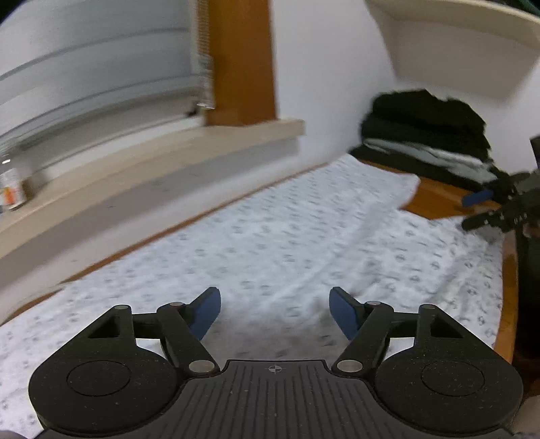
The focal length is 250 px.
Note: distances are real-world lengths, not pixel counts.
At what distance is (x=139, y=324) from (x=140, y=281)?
0.18m

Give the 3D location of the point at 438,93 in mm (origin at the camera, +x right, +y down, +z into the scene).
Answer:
(526, -439, 617)

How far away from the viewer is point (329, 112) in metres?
0.50

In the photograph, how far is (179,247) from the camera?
283 mm

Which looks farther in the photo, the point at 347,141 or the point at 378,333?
the point at 347,141

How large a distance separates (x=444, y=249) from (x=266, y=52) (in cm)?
36.7

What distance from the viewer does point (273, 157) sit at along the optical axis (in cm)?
43.1

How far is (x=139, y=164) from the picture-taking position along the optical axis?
0.24m

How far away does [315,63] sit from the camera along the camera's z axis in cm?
41.6

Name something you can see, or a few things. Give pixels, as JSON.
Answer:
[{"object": "bottle", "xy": [11, 189]}]

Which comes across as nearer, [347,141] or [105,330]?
[105,330]

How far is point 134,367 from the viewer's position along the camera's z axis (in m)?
0.05

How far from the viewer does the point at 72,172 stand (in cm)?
26.2

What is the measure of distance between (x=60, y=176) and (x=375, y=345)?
40.4cm

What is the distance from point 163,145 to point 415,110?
0.53m

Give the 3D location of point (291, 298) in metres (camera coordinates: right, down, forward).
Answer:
(0.013, 0.059, 0.214)

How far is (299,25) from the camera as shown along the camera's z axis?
35.6cm

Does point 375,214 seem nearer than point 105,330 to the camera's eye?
No
